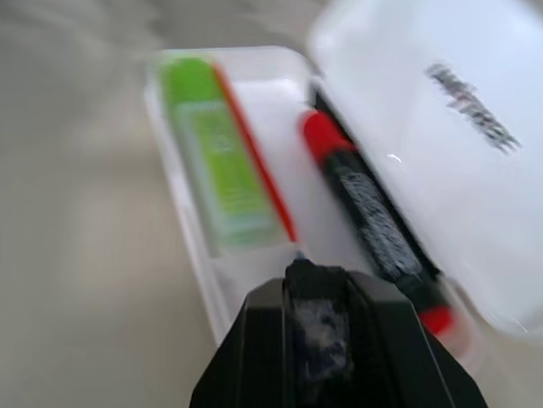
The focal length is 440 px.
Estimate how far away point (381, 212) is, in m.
0.17
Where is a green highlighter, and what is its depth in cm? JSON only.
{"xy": [235, 205], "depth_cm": 16.9}
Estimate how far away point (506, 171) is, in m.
0.16
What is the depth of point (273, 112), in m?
0.23
